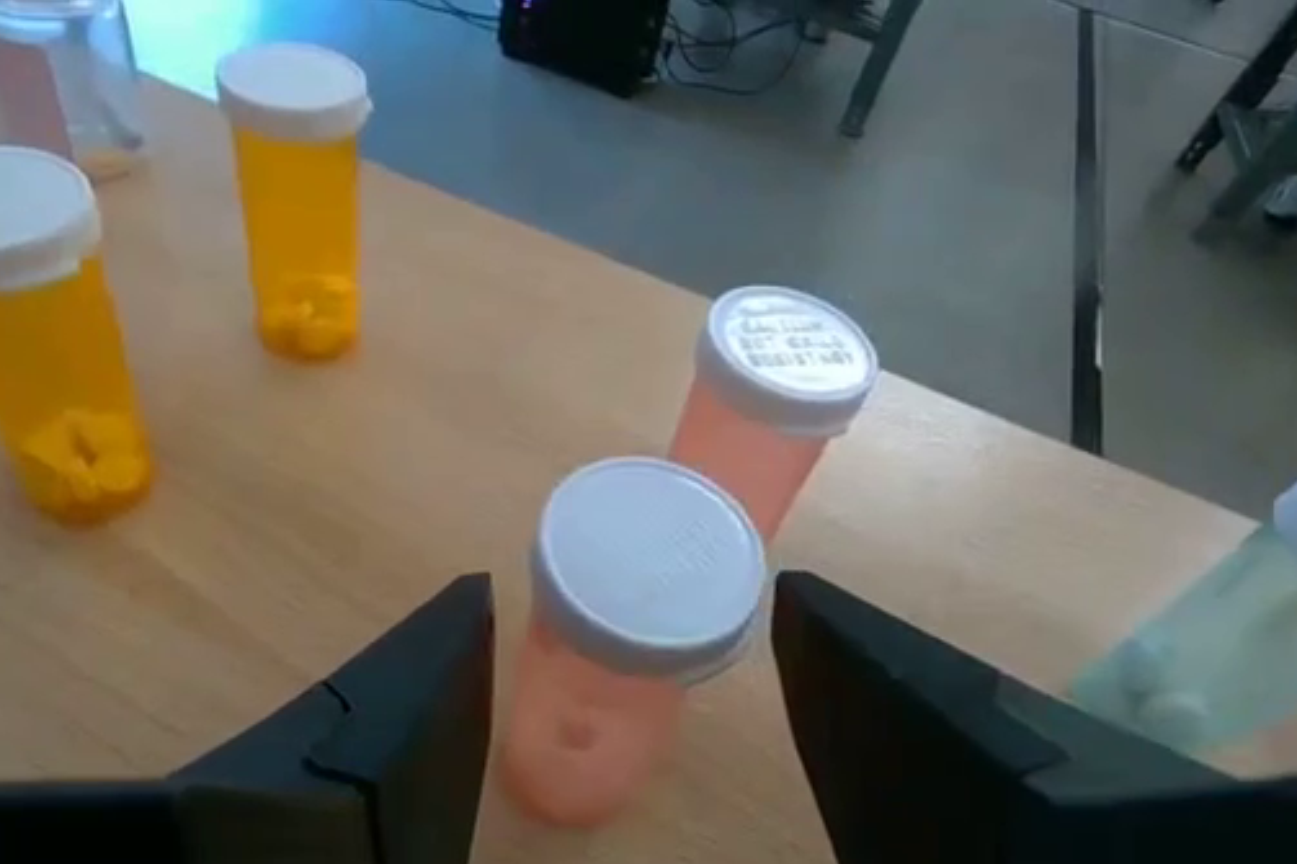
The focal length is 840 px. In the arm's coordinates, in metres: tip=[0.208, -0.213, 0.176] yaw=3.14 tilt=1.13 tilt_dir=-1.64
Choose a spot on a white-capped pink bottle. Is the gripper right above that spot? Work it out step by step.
White-capped pink bottle: pixel (617, 653)
Where the gripper would land: (650, 605)
Offset right in the picture ≈ -0.007 m
Offset up in the picture ≈ -0.016 m
Picture right, in the arm's axes = (cos(yaw), sin(yaw)) = (cos(3.14), sin(3.14)) = (-1.000, 0.002)
Picture up, in the arm's axes = (-sin(yaw), cos(yaw)) = (-0.002, -1.000)
Move = offset right * picture right + offset up * picture up = -0.007 * (-1.000, 0.002) + (-0.016) * (-0.002, -1.000) = (0.007, 0.016) m
Goal = tip + move = (0.208, -0.213) + (0.007, 0.016) = (0.215, -0.197) m
Length of the move = sqrt(0.007^2 + 0.016^2) = 0.017 m
Lined up (within 0.02 m)? 0.017 < 0.02, so yes
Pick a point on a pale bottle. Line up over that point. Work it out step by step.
Pale bottle: pixel (1246, 620)
Where the gripper would land: (650, 605)
Offset right in the picture ≈ 0.096 m
Offset up in the picture ≈ 0.009 m
Picture right, in the arm's axes = (cos(yaw), sin(yaw)) = (cos(3.14), sin(3.14)) = (-1.000, 0.002)
Picture up, in the arm's axes = (-sin(yaw), cos(yaw)) = (-0.002, -1.000)
Move = offset right * picture right + offset up * picture up = 0.096 * (-1.000, 0.002) + 0.009 * (-0.002, -1.000) = (-0.096, -0.009) m
Goal = tip + move = (0.208, -0.213) + (-0.096, -0.009) = (0.112, -0.222) m
Length of the move = sqrt((-0.096)^2 + (-0.009)^2) = 0.096 m
Lined up before the move (within 0.02 m)? 0.096 >= 0.02, so no
